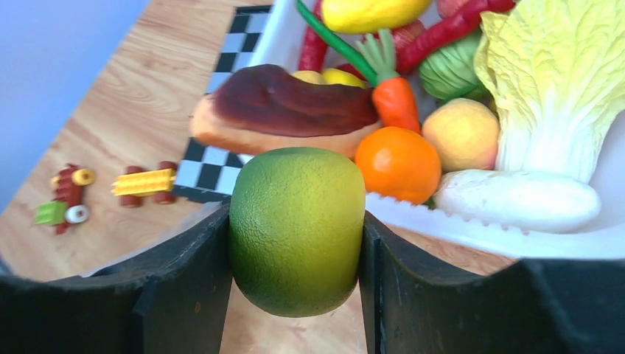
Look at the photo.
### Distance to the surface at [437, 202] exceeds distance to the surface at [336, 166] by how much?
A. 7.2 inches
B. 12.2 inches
A

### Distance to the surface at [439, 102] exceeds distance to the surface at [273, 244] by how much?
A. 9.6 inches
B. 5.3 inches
A

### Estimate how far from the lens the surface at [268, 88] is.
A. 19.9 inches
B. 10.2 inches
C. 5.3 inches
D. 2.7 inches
B

